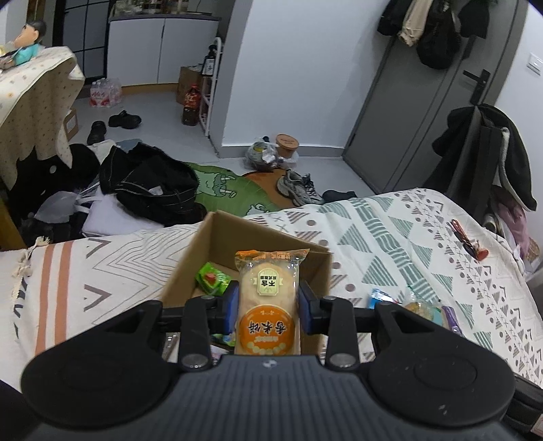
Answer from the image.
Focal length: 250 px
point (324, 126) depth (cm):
148.9
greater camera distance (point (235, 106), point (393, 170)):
point (393, 170)
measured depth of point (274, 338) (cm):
11.6
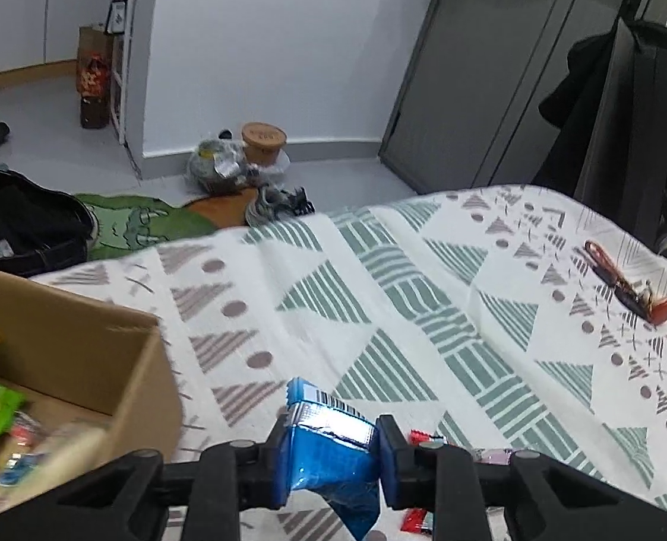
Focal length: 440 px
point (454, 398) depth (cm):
29.7
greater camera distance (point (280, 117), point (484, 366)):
point (280, 117)
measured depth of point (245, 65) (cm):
117.2
